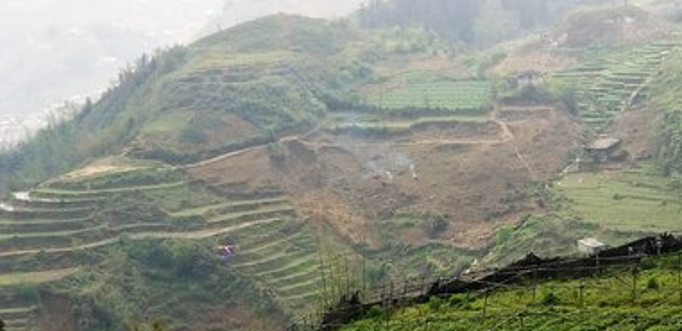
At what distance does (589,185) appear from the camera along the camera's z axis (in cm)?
6899

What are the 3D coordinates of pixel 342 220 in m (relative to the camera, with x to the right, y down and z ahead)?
(0.12, 3.51, 69.49)

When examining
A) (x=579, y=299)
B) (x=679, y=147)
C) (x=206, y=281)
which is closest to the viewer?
(x=579, y=299)

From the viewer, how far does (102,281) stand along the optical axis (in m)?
58.2

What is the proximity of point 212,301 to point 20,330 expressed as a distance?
33.5ft

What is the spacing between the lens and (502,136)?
257 feet

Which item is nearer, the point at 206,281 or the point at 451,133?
the point at 206,281

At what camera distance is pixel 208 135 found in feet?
257

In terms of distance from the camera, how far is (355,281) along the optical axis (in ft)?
182

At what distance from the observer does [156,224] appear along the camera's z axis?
66.2m

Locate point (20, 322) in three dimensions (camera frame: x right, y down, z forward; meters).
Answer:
(-15.70, 7.74, 54.43)

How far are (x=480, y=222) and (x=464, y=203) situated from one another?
2.80 m

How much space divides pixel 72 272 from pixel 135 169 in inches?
569

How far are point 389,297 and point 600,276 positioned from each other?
6.94 m

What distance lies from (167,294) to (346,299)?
25.1 m

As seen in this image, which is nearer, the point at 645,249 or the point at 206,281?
the point at 645,249

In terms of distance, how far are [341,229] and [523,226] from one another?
11.5 meters

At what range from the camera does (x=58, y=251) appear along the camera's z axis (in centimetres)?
6139

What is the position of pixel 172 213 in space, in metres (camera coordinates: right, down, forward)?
(-10.21, 2.95, 67.21)

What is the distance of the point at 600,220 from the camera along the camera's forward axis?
197 feet

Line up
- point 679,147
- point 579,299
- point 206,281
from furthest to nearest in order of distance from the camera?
point 679,147, point 206,281, point 579,299

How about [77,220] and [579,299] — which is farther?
[77,220]

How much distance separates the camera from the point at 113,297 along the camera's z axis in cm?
5738
